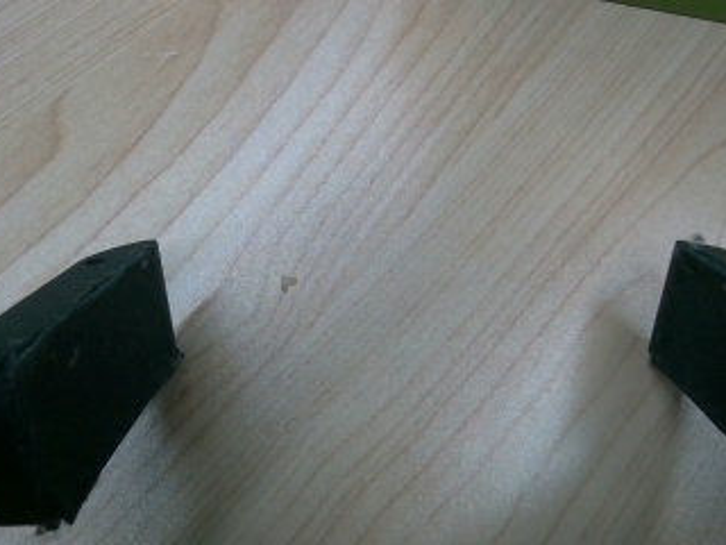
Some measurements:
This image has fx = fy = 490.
**From where this photo was taken, how far away is point (631, 119) in metres? Tell me briefly.**
Somewhere near 0.117 m.

**Please report the distance between the lens and point (159, 384). In metres, please. Answer in a sentence.**
That's 0.088 m.

**In three-dimensional space, how far apart are point (400, 289) and point (622, 89) in metres? Answer in a sentence.**
My estimate is 0.078 m.

**Is point (622, 89) more distant from the camera than 0.3 m? Answer yes or no.**
no

**Distance of point (432, 219) from the lens in metres? Tell me briefly.**
Around 0.108 m.

**I need the actual distance from point (275, 191) to point (432, 219), not the on-screen one. In metres, please. Answer in a sentence.**
It's about 0.036 m.

**Tell me the distance between the camera and point (275, 191). In metres, please. Tell me briefly.**
Estimated at 0.111 m.

